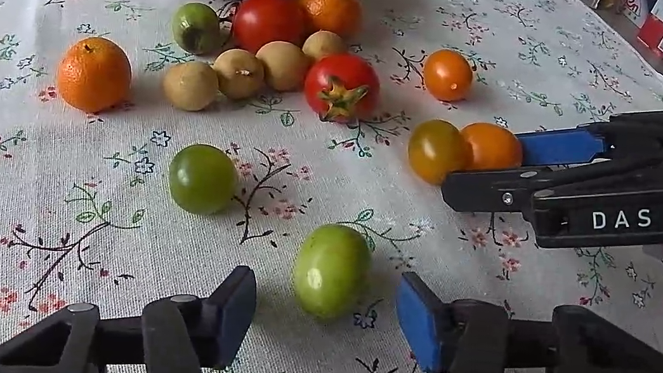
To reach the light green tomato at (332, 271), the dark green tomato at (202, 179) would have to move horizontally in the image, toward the right.
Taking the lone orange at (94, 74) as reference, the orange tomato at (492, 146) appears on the right side in the photo.
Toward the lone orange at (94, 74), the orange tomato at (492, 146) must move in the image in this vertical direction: up.
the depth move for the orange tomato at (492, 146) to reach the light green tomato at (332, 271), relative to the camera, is closer
